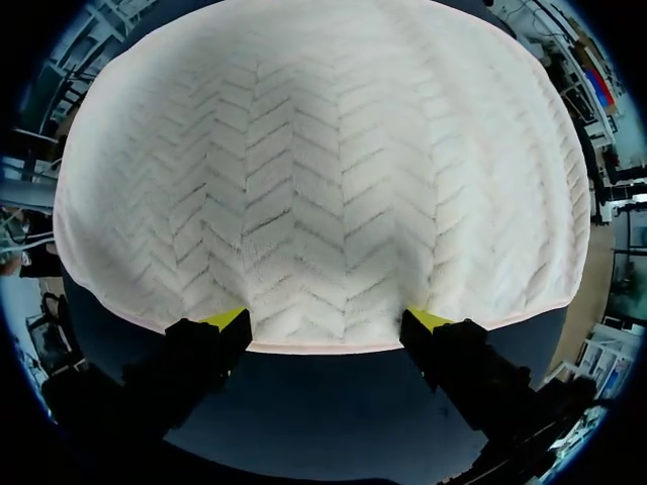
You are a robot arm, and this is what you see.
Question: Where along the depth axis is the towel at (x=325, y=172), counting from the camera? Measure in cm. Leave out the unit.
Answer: 10.8

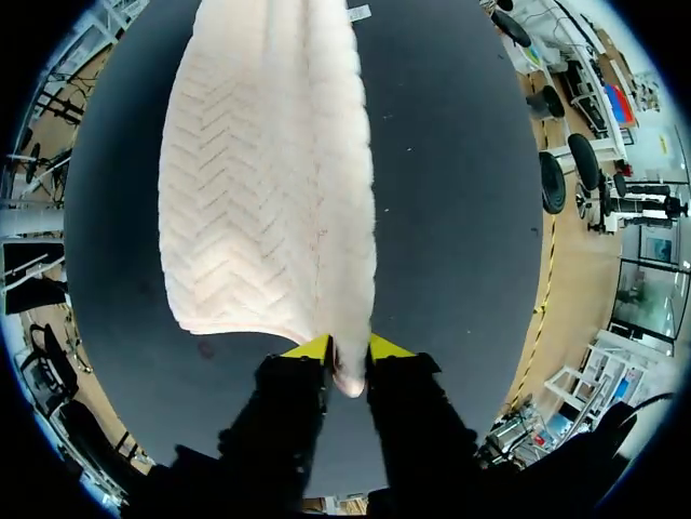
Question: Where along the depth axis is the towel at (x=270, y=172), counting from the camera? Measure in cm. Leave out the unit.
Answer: 14.2

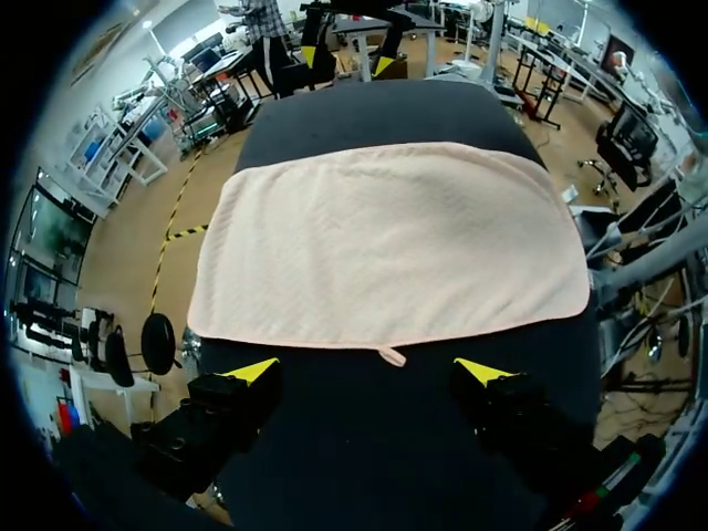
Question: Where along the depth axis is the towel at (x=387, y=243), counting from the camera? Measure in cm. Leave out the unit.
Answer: 32.5

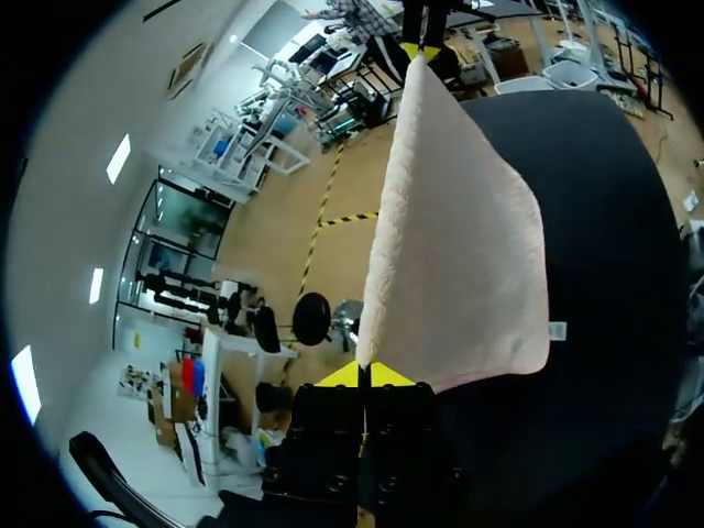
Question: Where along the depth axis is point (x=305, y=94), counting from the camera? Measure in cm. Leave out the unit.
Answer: 186.0

